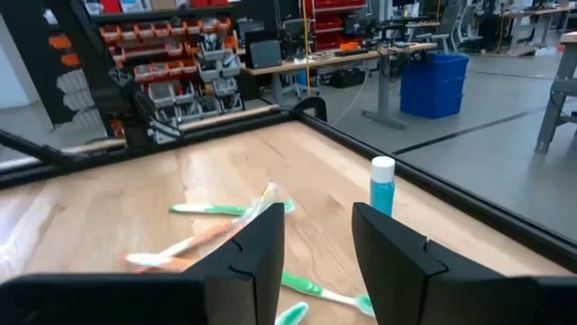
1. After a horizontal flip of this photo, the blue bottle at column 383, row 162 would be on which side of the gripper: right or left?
left
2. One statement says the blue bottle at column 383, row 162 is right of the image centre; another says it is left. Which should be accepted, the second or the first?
the first
